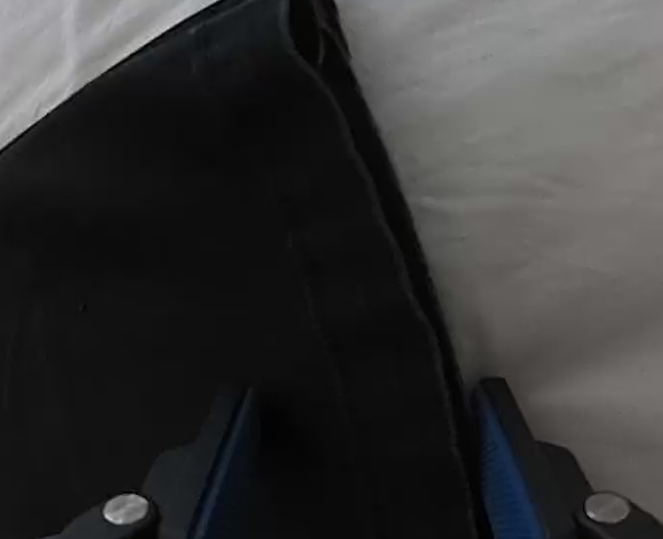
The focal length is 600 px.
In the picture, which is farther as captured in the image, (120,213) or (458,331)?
(120,213)

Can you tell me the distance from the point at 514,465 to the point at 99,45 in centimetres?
15.8

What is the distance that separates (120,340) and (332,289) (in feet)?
0.19

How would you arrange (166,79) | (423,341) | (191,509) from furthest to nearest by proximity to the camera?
(166,79) → (423,341) → (191,509)

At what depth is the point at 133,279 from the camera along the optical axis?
0.455ft

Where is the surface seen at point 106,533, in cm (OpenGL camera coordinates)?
(-3.1, -3.6, -7.2)

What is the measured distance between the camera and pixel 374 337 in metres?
0.11

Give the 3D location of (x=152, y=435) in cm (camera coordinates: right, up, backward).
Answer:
(-4.1, -3.8, -13.1)

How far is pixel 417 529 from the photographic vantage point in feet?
0.34

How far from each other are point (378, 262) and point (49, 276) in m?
0.10

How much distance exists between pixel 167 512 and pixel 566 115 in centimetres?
9.0

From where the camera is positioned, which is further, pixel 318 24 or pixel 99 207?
pixel 99 207

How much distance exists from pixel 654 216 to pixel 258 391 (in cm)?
8.1

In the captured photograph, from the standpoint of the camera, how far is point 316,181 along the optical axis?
4.54 inches

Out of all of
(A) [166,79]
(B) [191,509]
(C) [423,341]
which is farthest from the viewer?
(A) [166,79]

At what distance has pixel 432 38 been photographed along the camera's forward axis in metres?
0.11

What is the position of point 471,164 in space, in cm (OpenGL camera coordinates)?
(2.5, 1.9, -10.5)

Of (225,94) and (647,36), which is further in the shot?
(225,94)

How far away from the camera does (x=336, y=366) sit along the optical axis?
11.2 centimetres

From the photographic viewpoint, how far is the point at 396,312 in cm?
10.8

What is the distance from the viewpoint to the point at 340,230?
0.372 ft

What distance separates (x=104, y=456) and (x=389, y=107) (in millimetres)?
105

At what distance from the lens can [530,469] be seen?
83 millimetres
